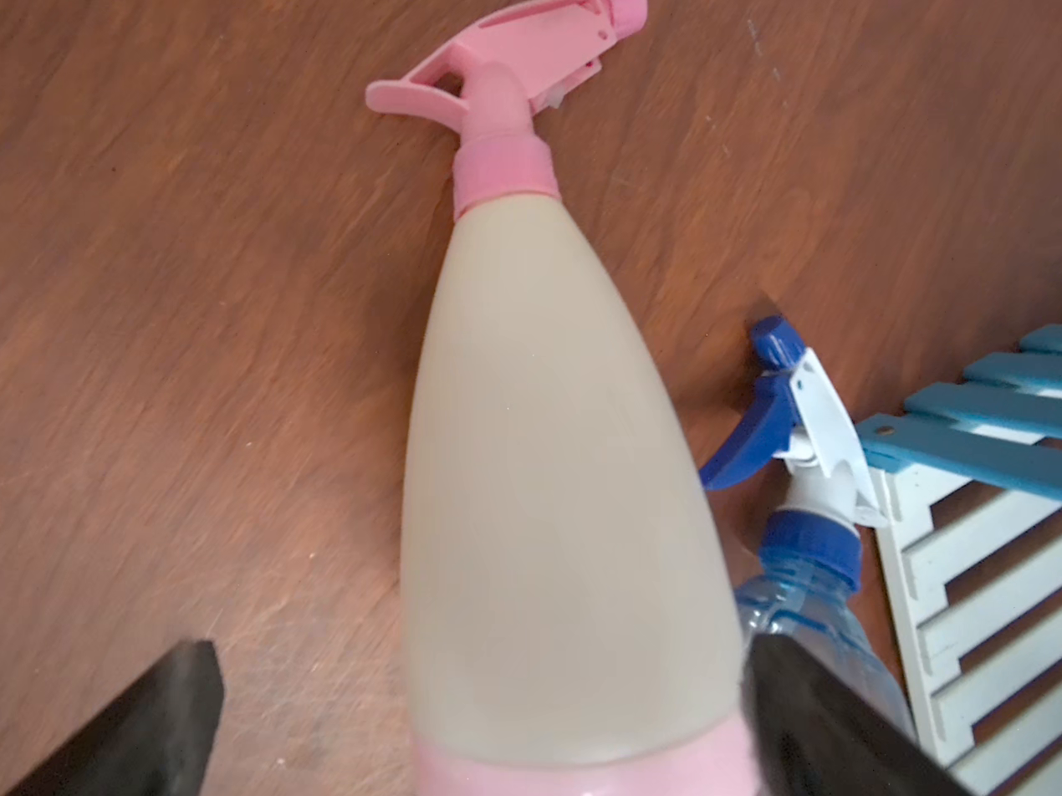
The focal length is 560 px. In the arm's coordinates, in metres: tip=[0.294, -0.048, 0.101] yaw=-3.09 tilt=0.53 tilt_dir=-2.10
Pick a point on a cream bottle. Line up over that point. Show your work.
Cream bottle: pixel (565, 516)
Going straight down, the gripper lands at: (459, 603)
Offset right in the picture ~ 0.022 m
Offset up in the picture ~ 0.016 m
Picture right, in the arm's axes = (cos(yaw), sin(yaw)) = (cos(-3.09), sin(-3.09)) = (-0.999, -0.052)
Picture up, in the arm's axes = (-sin(yaw), cos(yaw)) = (0.052, -0.999)
Move = offset right * picture right + offset up * picture up = 0.022 * (-0.999, -0.052) + 0.016 * (0.052, -0.999) = (-0.021, -0.017) m
New position = tip + move = (0.294, -0.048) + (-0.021, -0.017) = (0.273, -0.065) m
Length of the move = sqrt((-0.021)**2 + (-0.017)**2) = 0.027 m
Lined up to begin with (within 0.02 m)? 0.027 >= 0.02, so no
